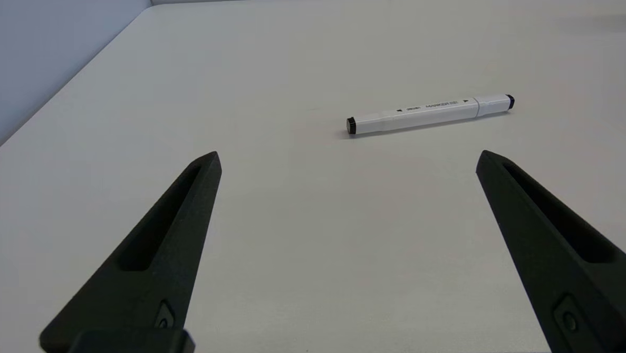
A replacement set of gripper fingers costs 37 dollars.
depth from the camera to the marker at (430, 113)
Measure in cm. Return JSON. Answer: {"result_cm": 28.7}
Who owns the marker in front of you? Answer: Can't tell from the photo.
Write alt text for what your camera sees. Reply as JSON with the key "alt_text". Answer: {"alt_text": "A marker lying on a plain pale surface, seen between two gripper fingers"}
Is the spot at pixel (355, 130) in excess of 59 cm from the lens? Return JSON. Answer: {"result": false}
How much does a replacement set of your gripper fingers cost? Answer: A replacement set costs 37 dollars.
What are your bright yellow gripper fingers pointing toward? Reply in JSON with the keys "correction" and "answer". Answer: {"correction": "The gripper fingers are black, not bright yellow.", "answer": "They point toward the pale surface with the marker on it."}
